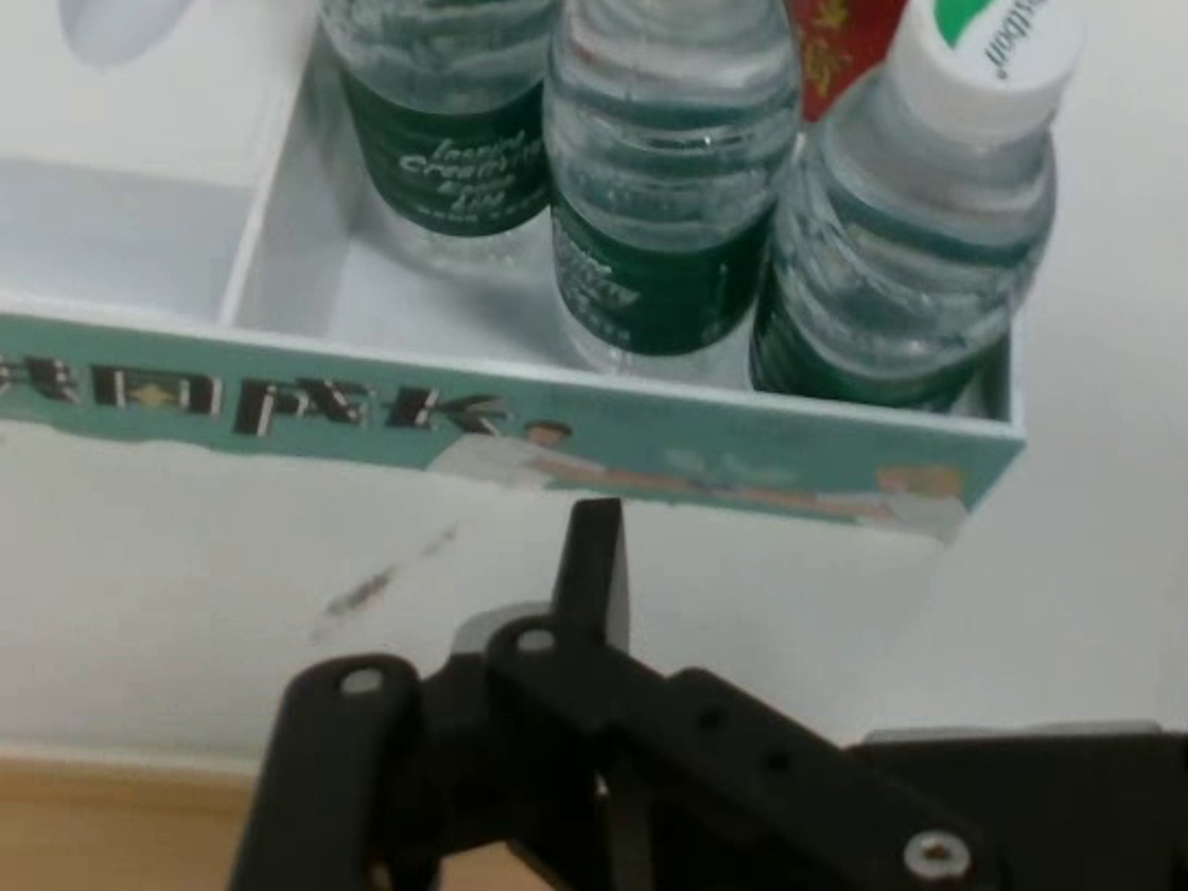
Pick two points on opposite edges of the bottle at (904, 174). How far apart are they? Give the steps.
Real span ≈ 5.2 cm
Opposite edges: (804, 153), (1054, 206)
Apparent span = √((1054 - 804)² + (206 - 153)²) = 256 px
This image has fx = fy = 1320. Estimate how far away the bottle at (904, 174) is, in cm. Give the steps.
Distance from the camera = focal length · real span / apparent span = 1320 · 5.2 / 256 = 26.8 cm
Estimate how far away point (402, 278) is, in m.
0.404
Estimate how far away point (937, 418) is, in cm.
31.8
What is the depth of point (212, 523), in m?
0.375
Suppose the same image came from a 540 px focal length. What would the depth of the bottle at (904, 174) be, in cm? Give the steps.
Distance from the camera = focal length · real span / apparent span = 540 · 5.2 / 256 = 11.0 cm
